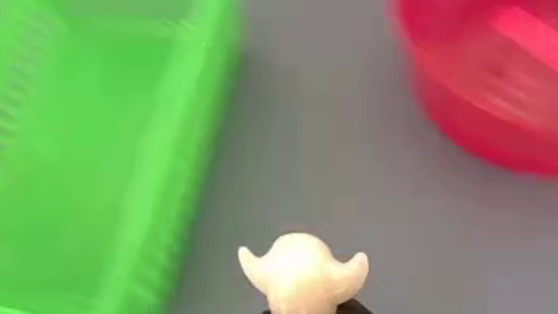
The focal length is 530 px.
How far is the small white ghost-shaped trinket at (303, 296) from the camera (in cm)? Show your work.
True size: about 2.1 cm
Edge pixels: (267, 308), (365, 276)
Size in pixels = sqrt((365 - 267)^2 + (308 - 276)^2) = 103 px
Depth = focal length * true size / size in pixels = 530 * 2.1 / 103 = 10.8 cm
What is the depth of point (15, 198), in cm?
22.5
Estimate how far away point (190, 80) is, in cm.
15.6
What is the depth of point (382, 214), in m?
0.188
